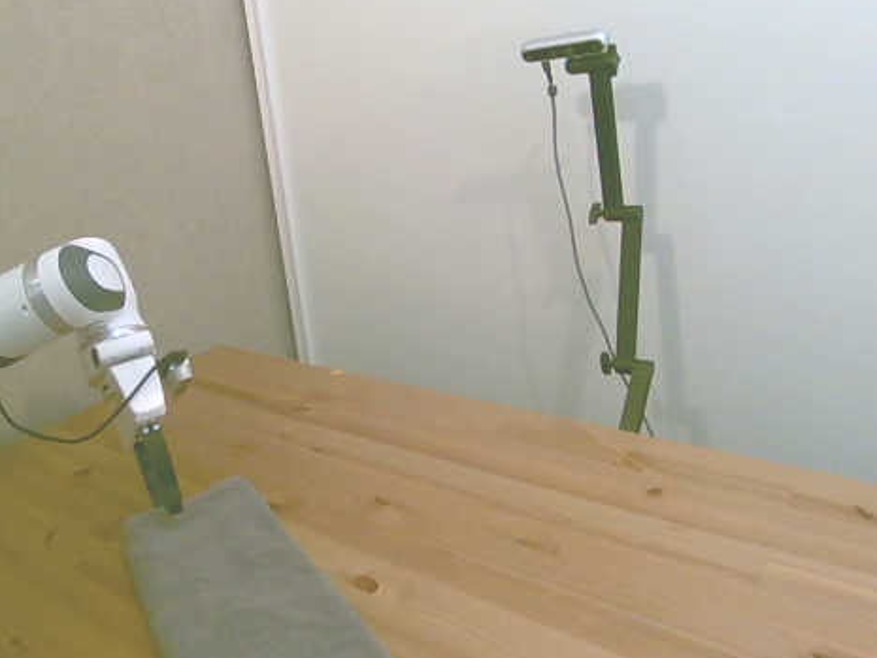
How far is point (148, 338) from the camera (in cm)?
84.5
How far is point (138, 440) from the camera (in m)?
0.927
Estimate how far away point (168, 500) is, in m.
0.816
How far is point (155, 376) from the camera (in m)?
0.818
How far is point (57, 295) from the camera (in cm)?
80.1
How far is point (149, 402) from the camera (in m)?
0.802
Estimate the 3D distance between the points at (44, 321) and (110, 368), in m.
0.087
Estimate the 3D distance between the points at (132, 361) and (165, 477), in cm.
13.3
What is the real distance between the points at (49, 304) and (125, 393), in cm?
12.5
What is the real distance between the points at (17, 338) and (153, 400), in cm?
16.7
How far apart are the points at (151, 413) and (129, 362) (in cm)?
6.3
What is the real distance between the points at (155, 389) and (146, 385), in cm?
1.1
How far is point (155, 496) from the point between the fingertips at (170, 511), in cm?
4.8
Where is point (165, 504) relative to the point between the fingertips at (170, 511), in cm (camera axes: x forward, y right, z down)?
-4.4, 0.3, -2.3
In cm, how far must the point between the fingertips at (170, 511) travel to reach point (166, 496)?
5.1
